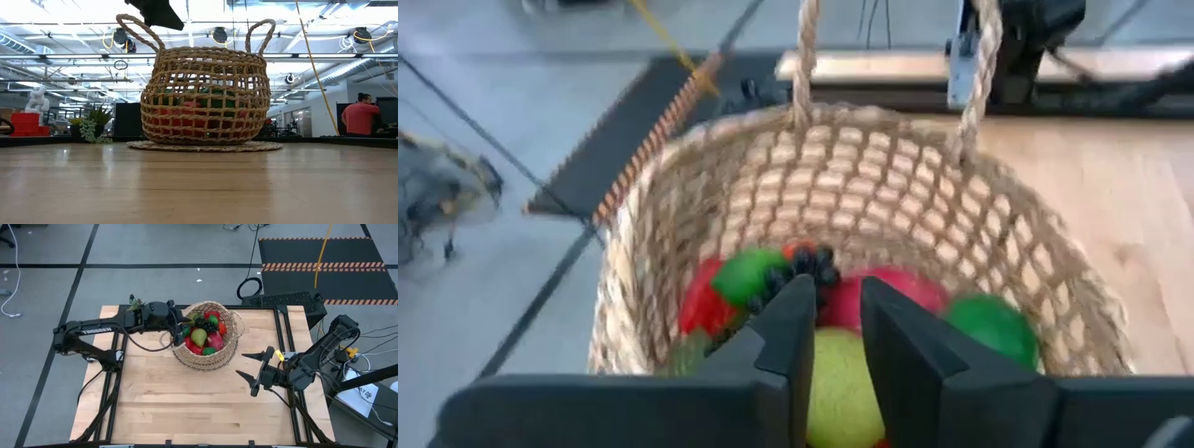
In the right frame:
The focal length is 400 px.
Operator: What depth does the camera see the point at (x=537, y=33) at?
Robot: 3568 mm
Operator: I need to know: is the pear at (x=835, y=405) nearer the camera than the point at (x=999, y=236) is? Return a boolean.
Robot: True
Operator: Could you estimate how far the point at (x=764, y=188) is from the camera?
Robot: 372 mm
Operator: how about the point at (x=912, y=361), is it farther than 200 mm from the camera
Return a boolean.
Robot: False
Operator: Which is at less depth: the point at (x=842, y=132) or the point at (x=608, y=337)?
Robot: The point at (x=608, y=337)
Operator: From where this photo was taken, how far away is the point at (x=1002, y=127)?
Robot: 546 mm
